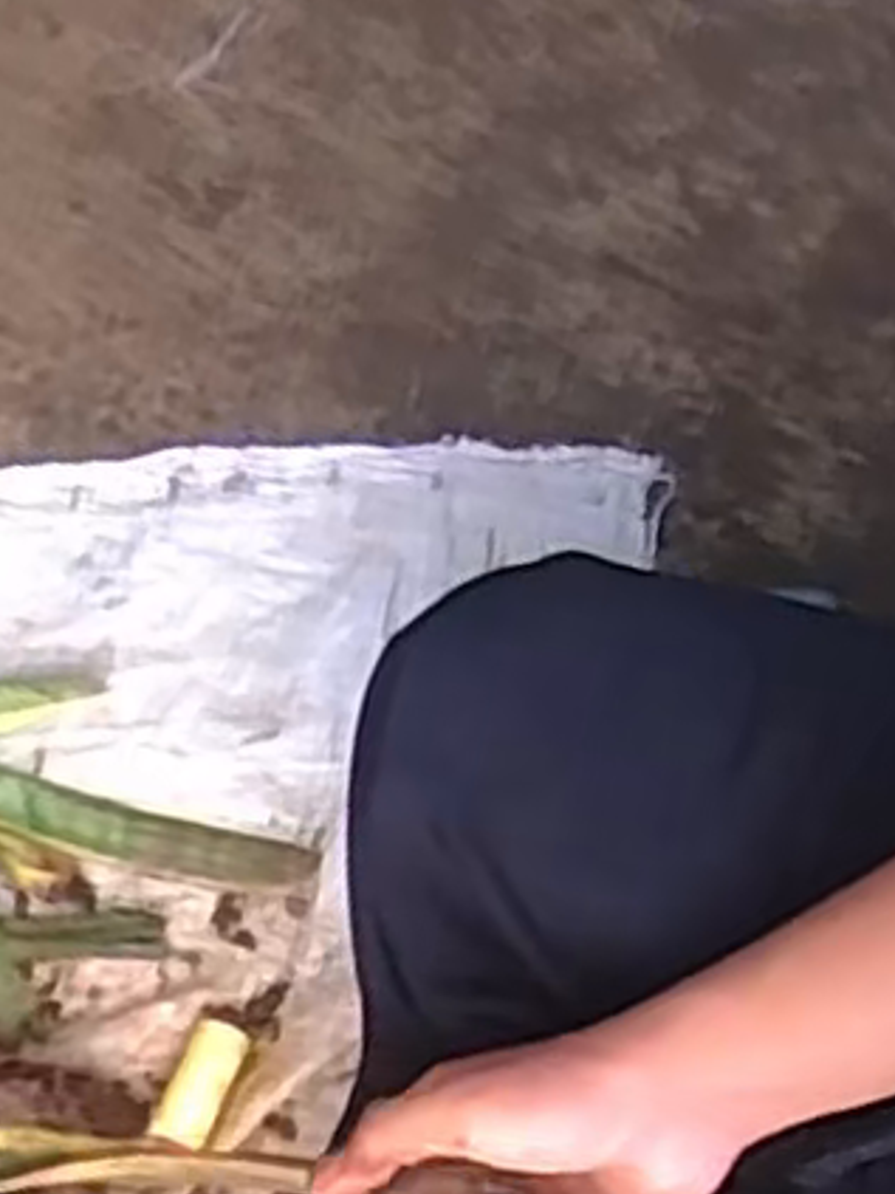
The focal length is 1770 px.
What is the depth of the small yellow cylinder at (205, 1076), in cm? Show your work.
Endpoints: (230, 1021), (171, 1144)
Actual size ≈ 5.8 cm
Size in the image = √((230 − 171)² + (1144 − 1021)²) = 136 px
Depth = focal length × actual size / size in the image = 1770 × 5.8 / 136 = 75.5 cm
